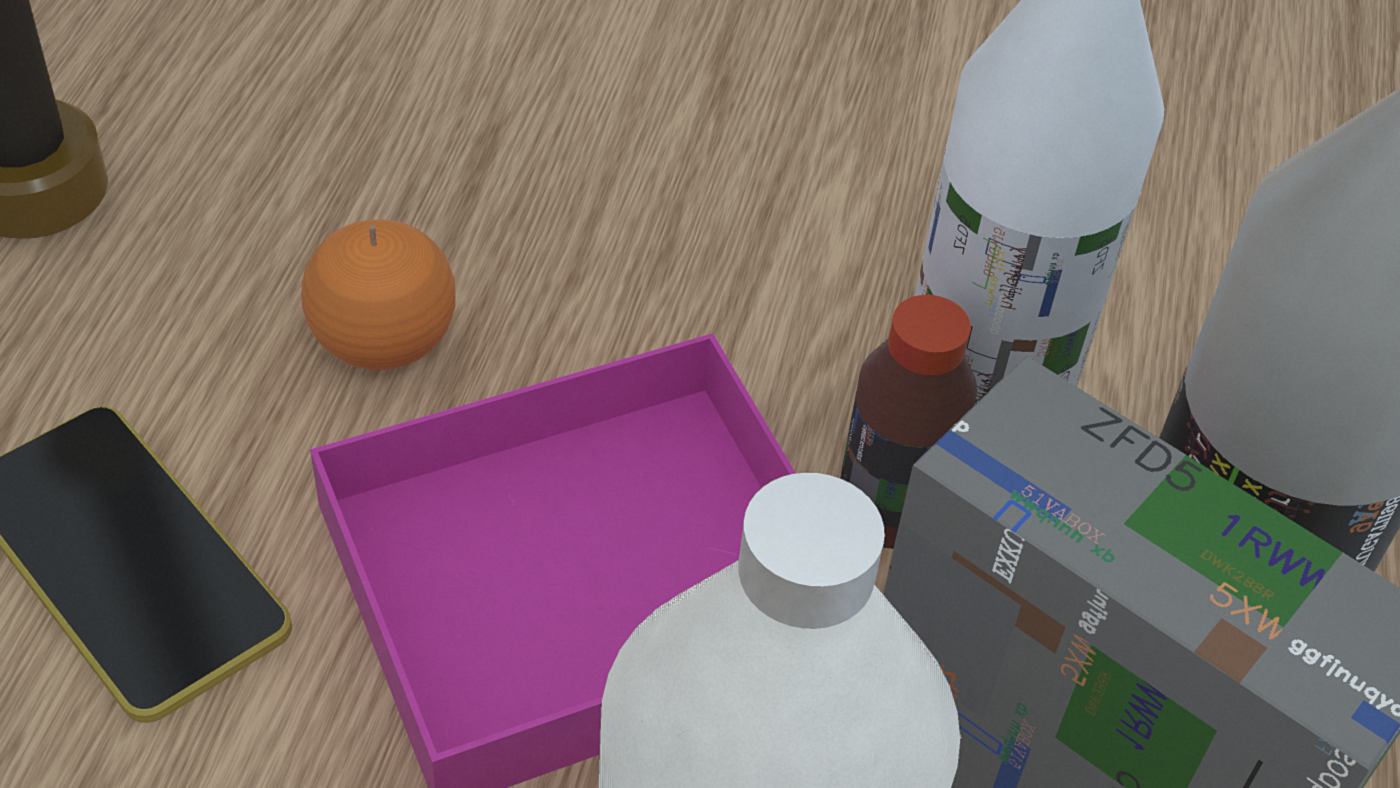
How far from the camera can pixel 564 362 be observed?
0.840 meters

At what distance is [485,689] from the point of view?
2.373 feet

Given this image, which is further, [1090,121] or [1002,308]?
[1002,308]

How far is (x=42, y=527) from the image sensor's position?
0.755m

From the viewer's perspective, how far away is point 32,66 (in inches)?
32.34

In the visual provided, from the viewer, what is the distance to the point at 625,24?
3.279 ft

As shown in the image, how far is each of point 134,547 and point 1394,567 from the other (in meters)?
0.523

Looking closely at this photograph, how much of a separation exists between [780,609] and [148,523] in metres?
0.435

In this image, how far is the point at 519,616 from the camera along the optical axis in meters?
0.746

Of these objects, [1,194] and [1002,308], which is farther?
[1,194]

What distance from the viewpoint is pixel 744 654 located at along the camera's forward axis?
41.1 cm

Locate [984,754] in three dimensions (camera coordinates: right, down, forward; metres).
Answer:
(0.093, 0.118, 0.609)

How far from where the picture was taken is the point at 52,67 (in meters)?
0.950

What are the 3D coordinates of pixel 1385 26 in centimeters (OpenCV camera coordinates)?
(38.1, -20.4, 103.7)

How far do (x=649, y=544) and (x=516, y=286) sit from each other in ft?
0.529

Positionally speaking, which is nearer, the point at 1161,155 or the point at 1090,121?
the point at 1090,121

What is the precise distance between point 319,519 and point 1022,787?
32.2cm
